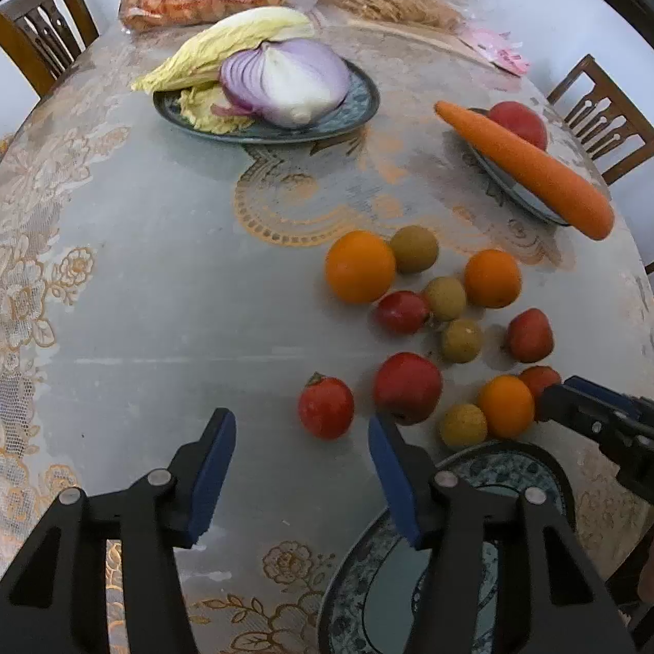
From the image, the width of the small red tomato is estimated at 2.4 cm.
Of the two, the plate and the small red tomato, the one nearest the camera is the small red tomato.
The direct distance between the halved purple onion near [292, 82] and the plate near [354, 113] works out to 6.4 cm.
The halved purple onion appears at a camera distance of 14.9 cm.
